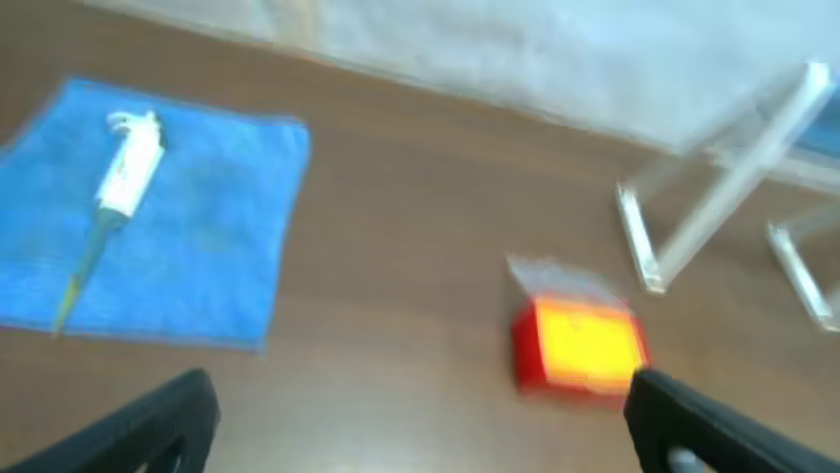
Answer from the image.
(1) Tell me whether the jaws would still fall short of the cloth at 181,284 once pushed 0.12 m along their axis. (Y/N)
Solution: Y
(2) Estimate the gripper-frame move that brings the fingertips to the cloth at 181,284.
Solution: Go 0.238 m to the left, 0.148 m down and 0.259 m forward.
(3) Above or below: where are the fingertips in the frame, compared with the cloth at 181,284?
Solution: In the frame, the fingertips are below the cloth at 181,284.
